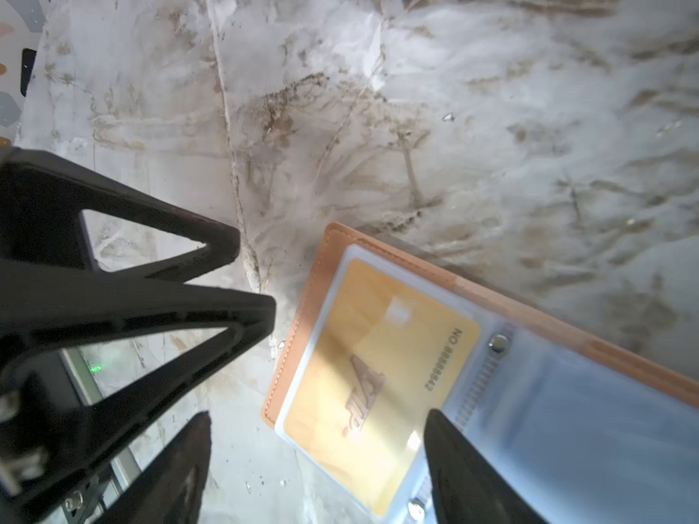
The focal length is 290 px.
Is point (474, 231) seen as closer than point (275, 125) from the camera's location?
Yes

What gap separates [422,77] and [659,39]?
7.1 centimetres

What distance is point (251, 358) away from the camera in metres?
0.162

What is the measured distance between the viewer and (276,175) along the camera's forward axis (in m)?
0.157

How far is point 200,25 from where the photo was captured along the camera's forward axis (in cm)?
18.0

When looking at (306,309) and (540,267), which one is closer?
(540,267)

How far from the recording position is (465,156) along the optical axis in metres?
0.123

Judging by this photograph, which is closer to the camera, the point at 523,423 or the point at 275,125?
the point at 523,423

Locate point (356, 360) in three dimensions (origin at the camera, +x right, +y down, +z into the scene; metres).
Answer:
(0.002, 0.041, 0.131)

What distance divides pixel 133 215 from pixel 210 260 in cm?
3.5

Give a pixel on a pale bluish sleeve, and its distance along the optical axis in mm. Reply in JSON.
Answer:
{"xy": [585, 431], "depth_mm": 107}

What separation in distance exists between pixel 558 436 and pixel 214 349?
11.9 centimetres

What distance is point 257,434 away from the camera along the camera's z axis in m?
0.160

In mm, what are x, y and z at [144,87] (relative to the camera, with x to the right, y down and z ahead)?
(-153, -121, 202)

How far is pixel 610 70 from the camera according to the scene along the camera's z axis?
107mm

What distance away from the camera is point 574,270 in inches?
4.32

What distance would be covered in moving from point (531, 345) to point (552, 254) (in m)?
0.031

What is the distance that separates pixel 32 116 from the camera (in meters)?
0.277
